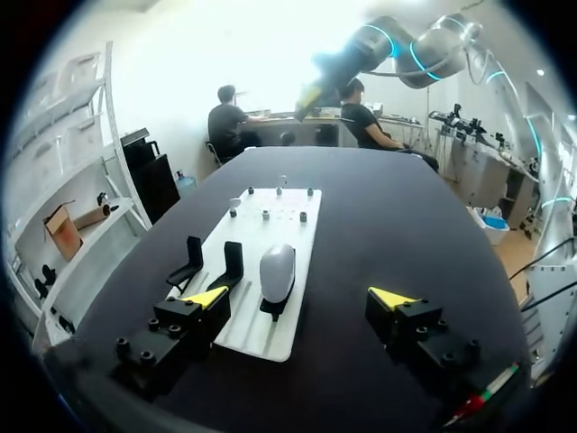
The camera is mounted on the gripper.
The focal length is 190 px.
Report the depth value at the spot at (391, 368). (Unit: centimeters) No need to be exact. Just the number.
11
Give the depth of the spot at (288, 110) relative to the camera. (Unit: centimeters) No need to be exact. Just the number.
215
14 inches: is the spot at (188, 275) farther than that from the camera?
No
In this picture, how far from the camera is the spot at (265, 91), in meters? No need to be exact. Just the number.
2.04
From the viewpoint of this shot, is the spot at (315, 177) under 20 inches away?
Yes
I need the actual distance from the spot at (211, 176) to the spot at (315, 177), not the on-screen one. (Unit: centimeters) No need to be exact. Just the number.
31
